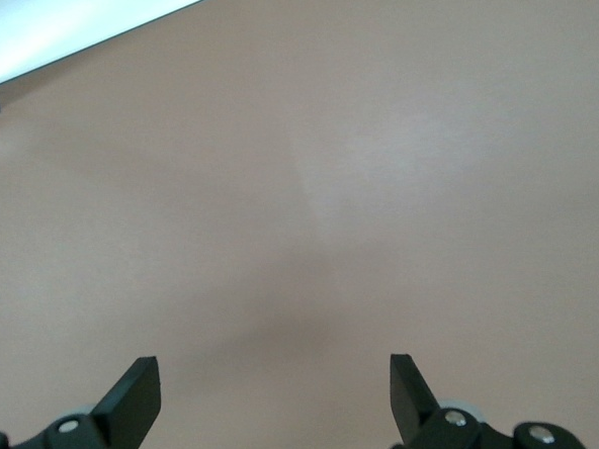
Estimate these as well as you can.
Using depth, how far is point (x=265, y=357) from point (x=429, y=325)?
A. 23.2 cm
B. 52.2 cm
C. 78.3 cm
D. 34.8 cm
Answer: A.
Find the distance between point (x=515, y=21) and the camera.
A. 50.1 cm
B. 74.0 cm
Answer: A.
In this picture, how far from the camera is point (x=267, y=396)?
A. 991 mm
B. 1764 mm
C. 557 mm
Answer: C.
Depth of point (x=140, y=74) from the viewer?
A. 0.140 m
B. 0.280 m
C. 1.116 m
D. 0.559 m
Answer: D.
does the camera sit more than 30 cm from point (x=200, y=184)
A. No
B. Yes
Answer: B.
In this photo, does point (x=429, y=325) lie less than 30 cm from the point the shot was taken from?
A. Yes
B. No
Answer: B.
